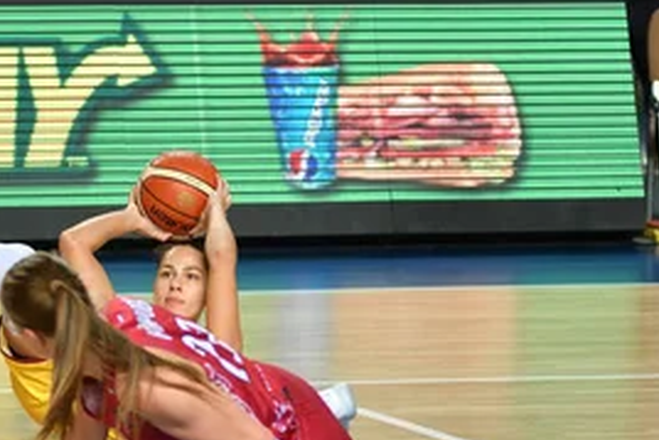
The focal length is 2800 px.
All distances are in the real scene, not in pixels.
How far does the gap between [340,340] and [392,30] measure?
4.03 meters

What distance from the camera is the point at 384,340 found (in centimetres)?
1104

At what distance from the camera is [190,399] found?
612cm

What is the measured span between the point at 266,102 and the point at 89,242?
21.0ft

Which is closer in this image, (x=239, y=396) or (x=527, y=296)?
(x=239, y=396)

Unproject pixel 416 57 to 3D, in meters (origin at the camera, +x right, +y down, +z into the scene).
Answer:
(0.46, -0.85, 14.74)

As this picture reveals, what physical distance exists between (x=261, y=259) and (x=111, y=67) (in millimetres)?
1252

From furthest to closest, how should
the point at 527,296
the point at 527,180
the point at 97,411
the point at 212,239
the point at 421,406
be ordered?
the point at 527,180 → the point at 527,296 → the point at 421,406 → the point at 212,239 → the point at 97,411

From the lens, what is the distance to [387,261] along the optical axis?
14318 mm

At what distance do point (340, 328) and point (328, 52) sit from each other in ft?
11.6

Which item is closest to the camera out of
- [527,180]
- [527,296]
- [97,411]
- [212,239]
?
[97,411]

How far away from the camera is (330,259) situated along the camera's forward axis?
14435 millimetres

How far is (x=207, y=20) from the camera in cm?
1458

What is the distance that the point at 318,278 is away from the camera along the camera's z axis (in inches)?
527

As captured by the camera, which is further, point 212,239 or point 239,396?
point 212,239

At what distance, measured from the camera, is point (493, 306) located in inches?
481

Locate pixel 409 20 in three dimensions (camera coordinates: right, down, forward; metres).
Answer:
(0.42, -1.05, 14.76)

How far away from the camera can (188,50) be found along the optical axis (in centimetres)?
1448

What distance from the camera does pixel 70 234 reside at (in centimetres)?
812

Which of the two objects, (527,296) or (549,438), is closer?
(549,438)

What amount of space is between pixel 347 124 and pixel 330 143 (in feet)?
0.46

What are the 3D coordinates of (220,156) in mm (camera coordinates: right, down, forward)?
(-565, -330, 14444)

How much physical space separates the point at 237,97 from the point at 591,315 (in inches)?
128
